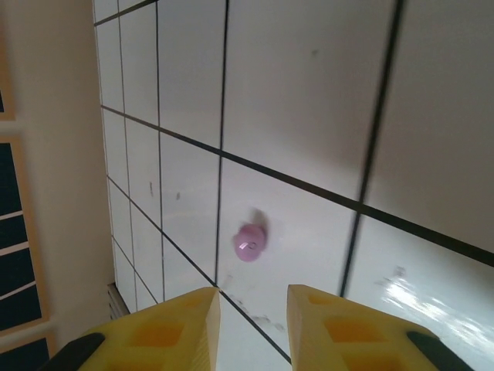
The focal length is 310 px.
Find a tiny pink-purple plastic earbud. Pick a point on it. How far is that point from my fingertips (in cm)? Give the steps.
Where the fingertips would meet: at (253, 301), depth ≈ 9.3 cm
Tiny pink-purple plastic earbud: at (249, 241), depth ≈ 16.8 cm
Forward = object depth − fingertip depth = 16.8 − 9.3 = 7.5 cm
Right of the fingertips ≈ 0.0 cm
Down from the fingertips ≈ -0.5 cm
Straight-line distance = √(forward² + right² + down²) = √(7.5² + 0.0² + (-0.5)²) = 7.5 cm
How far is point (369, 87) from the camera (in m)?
0.108
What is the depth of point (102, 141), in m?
0.495
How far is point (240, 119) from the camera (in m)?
0.171
